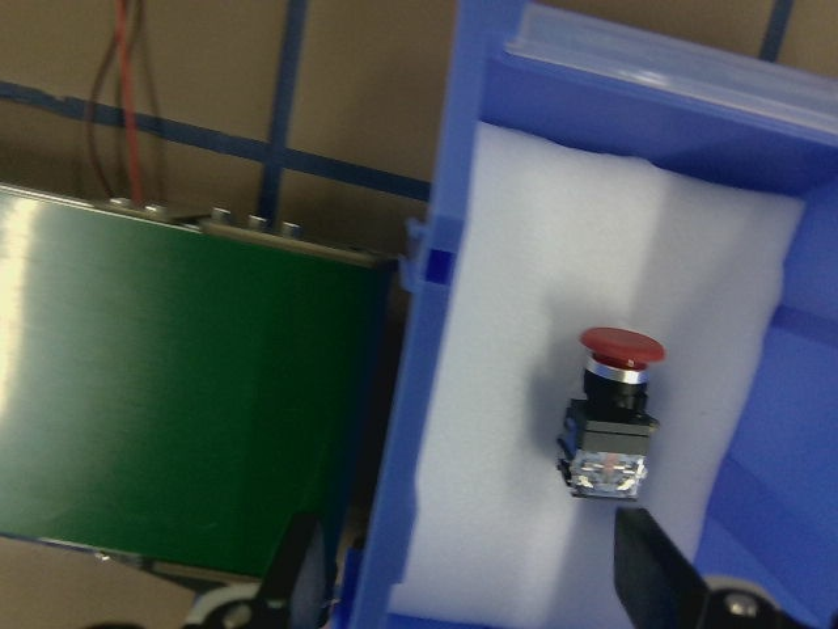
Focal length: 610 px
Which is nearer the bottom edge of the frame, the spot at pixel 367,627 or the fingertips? the spot at pixel 367,627
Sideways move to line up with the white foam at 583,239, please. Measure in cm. right 6.9 cm
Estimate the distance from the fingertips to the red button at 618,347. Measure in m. ~0.151 m
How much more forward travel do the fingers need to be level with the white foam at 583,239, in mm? ~153 mm
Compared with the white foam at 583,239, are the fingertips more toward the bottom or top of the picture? bottom
